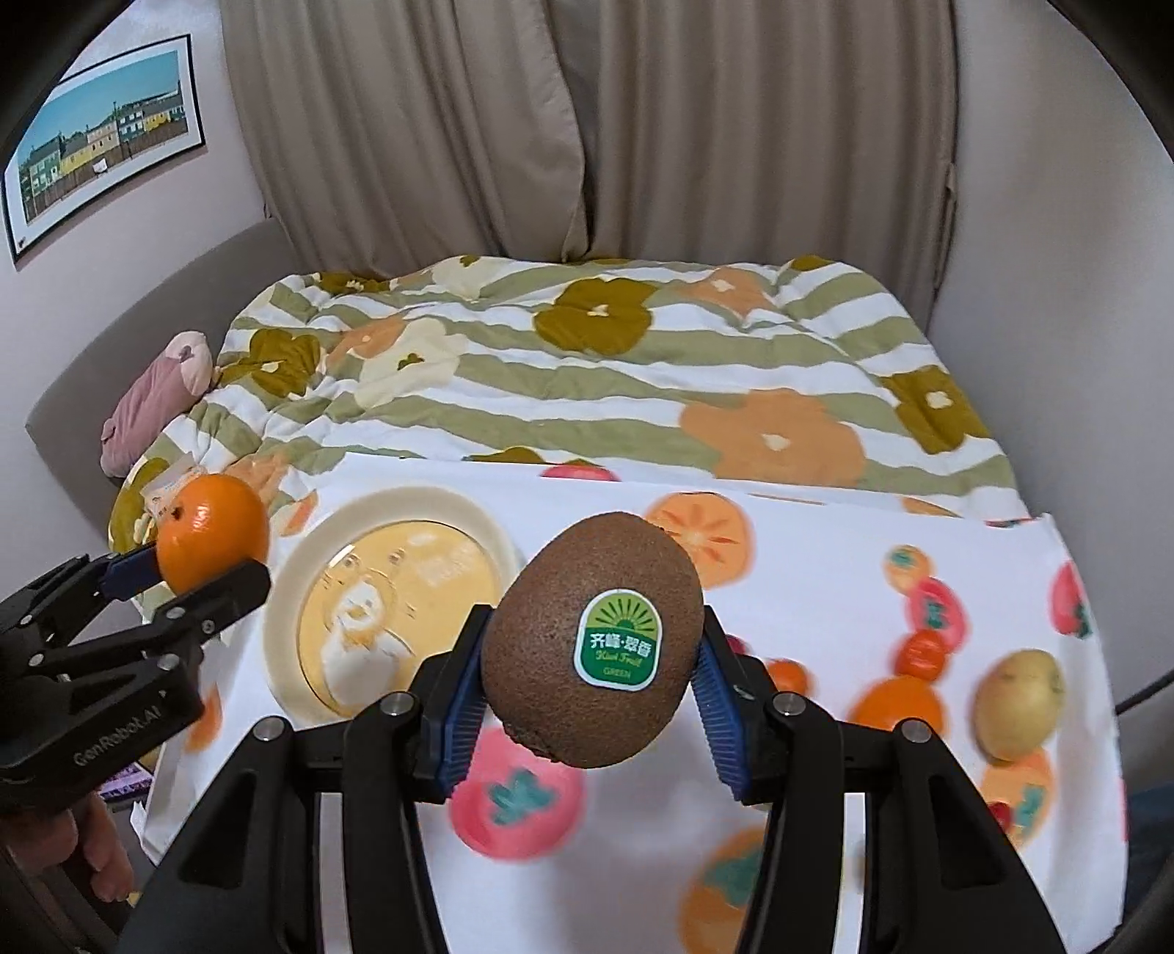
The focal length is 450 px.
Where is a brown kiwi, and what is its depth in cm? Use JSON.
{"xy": [594, 638], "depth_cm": 8.7}
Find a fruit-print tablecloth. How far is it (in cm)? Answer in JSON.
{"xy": [807, 579], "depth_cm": 28.0}
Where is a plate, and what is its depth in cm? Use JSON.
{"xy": [293, 587], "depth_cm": 28.6}
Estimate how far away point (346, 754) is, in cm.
6.0
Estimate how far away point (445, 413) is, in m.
0.74
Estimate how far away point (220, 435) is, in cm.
71.1
